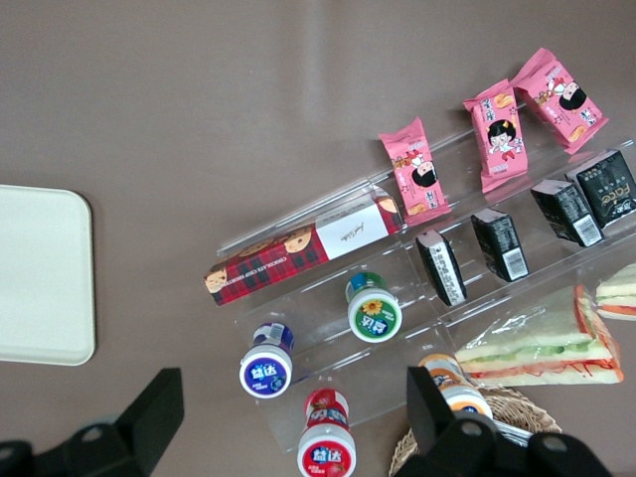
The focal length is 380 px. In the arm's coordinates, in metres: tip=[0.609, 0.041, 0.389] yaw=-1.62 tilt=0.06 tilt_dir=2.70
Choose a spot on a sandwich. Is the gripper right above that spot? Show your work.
Sandwich: at (617, 292)
Going straight down, the gripper lands at: (320, 240)
Error right in the picture ≈ 0.300 m
Error up in the picture ≈ -0.047 m
Picture right, in the arm's axes = (cos(yaw), sin(yaw)) = (cos(-1.62), sin(-1.62)) = (-0.049, -0.999)
Picture up, in the arm's axes = (-sin(yaw), cos(yaw)) = (0.999, -0.049)
Move = error right · picture right + error up · picture up = 0.300 · (-0.049, -0.999) + (-0.047) · (0.999, -0.049) = (-0.062, -0.297) m
Target = tip + move = (0.609, 0.041) + (-0.062, -0.297) = (0.547, -0.256) m
Length of the move = √((-0.062)² + (-0.297)²) = 0.303 m
Lined up (within 0.02 m)? 0.303 ≥ 0.02, so no
